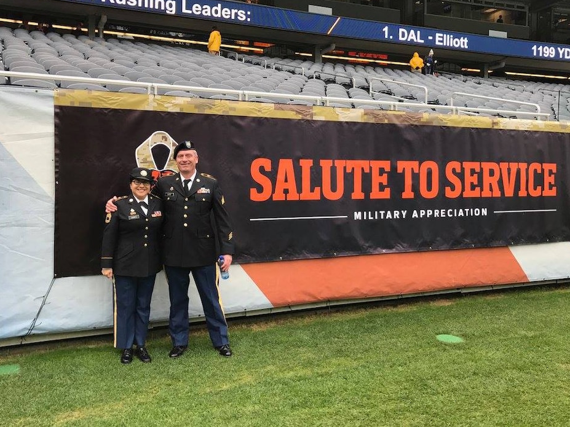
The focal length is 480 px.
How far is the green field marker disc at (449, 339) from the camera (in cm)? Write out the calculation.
Endpoints: (436, 338), (463, 339)
Real size ≈ 25.7 cm
Apparent size = √((463 - 436)² + (339 - 338)²) = 27 px
Distance from the camera = focal length × real size / apparent size = 480 × 25.7 / 27 = 456.9 cm
